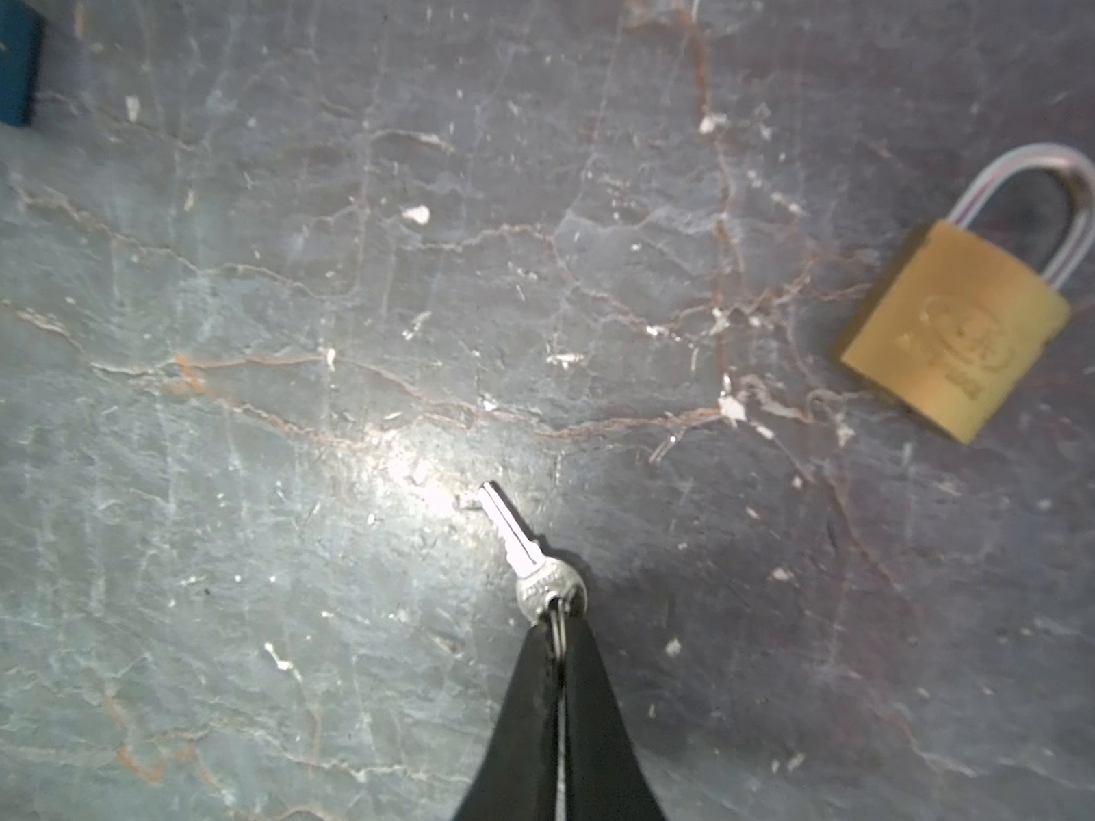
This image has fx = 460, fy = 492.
<question>Determine whether the brass padlock at 952,334 is narrower than 1 centimeter.</question>
<answer>no</answer>
